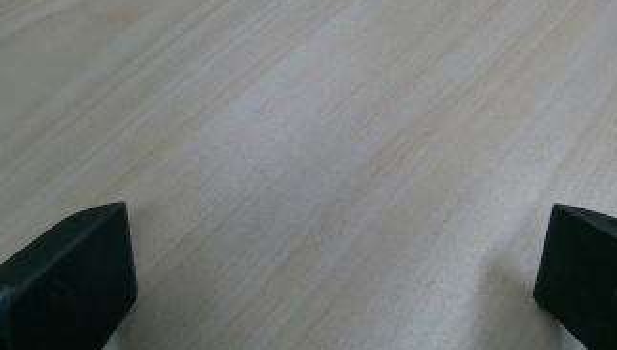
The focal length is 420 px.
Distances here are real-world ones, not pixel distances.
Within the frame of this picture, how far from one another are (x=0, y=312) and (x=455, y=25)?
5.55 inches

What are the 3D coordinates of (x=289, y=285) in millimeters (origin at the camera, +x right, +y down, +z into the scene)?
(-5, 26, 97)

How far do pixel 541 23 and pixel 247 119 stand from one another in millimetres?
103

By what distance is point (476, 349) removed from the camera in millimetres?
91

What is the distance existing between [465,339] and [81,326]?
0.078m

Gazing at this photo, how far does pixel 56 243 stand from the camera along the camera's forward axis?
0.066m

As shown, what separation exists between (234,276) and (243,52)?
71 millimetres

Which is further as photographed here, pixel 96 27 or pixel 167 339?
pixel 96 27

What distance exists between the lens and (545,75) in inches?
5.08

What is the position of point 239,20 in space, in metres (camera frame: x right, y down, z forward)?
(-0.023, -0.051, 0.138)

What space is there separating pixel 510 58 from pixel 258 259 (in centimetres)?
10.0

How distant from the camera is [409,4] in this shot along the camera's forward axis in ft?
0.470

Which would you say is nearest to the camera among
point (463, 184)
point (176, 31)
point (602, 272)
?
point (602, 272)

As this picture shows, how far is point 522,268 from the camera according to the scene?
10.0 centimetres

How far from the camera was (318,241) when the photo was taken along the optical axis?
0.102 metres

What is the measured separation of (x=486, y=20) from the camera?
0.140m

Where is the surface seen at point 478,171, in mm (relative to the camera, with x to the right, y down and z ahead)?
(46, -1, 113)

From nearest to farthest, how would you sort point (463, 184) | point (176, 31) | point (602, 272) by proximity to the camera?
point (602, 272)
point (463, 184)
point (176, 31)

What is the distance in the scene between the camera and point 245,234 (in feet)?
0.337

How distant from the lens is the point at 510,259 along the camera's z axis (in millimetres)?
101

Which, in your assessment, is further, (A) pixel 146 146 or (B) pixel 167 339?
(A) pixel 146 146
